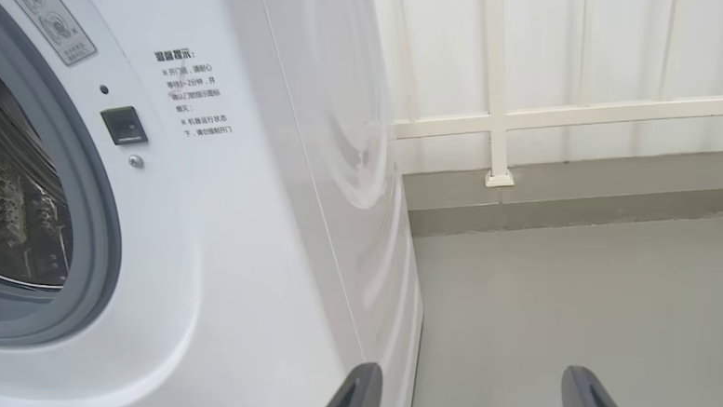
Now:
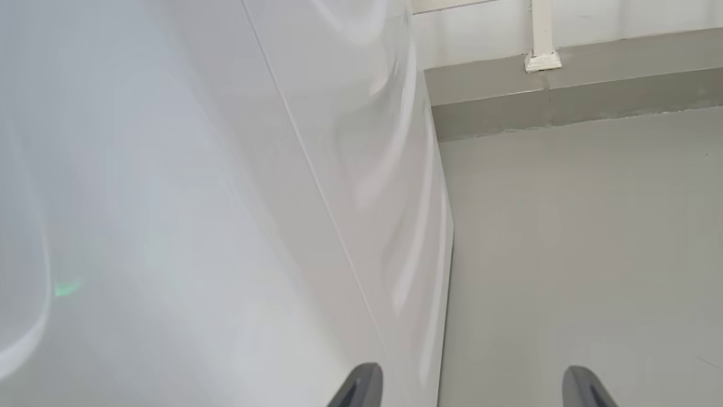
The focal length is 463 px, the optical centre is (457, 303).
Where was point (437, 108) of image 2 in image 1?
[412, 212]
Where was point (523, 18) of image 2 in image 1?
[484, 144]
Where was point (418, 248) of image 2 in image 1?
[397, 328]
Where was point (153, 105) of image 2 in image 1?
[280, 267]
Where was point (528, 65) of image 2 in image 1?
[488, 182]
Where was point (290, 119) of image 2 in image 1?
[336, 265]
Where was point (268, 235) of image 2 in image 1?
[323, 328]
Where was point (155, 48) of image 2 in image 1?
[289, 246]
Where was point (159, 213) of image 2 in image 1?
[267, 315]
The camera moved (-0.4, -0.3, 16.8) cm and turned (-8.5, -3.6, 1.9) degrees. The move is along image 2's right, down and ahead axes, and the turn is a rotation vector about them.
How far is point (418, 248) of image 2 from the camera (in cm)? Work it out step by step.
Match in image 1: (397, 328)
Lens distortion: small
Without the rotation = (397, 328) rotated by (8.5, 3.6, -1.9) degrees = (426, 261)
Disparity in y = 261 - 248 = 13 px
Pixels from centre = 261 - 303 = -42 px
Depth = (focal length * move down - pixels from centre * move ahead) / disparity = (463 * (-0.3) - (-42) * 16.8) / 13 = (-138.9 - (-705.6)) / 13 = 566.7 / 13 = 43.6 cm
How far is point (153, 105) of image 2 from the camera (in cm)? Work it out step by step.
Match in image 1: (280, 267)
Lens distortion: too large to triangulate
Depth by eye ~ 14.6 cm
